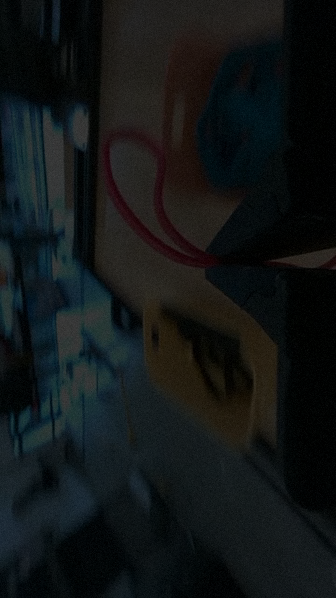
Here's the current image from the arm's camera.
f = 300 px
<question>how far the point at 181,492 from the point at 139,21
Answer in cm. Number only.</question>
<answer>291</answer>
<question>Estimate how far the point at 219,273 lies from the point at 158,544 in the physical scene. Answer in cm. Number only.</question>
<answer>331</answer>
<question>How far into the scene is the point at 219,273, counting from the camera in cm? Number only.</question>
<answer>10</answer>
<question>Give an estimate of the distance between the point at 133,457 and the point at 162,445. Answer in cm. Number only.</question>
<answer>80</answer>
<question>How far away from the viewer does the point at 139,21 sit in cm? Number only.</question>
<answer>43</answer>
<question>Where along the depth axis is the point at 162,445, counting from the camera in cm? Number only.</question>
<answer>257</answer>
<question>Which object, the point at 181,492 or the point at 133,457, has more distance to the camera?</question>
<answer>point at 133,457</answer>
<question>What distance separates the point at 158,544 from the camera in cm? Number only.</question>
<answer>260</answer>
